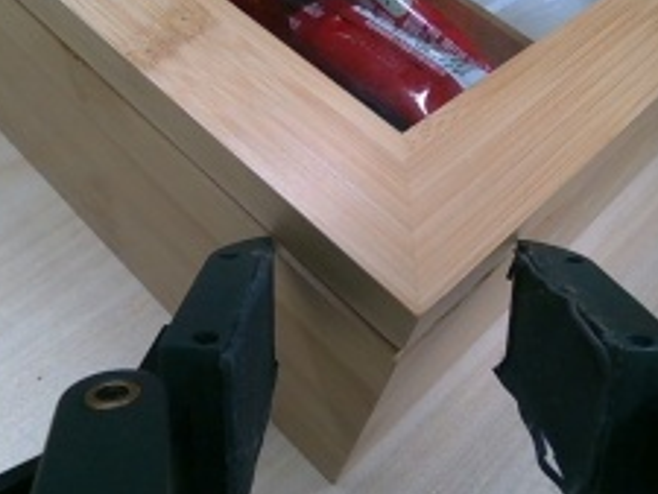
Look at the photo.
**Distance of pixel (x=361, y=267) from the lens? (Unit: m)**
0.086 m

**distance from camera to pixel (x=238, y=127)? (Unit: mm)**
94 mm

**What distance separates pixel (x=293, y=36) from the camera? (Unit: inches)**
5.4 in

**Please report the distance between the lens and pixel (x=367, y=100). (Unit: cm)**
13.1 cm

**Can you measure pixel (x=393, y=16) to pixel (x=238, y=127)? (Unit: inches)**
2.7 in

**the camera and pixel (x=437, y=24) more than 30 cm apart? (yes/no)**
no

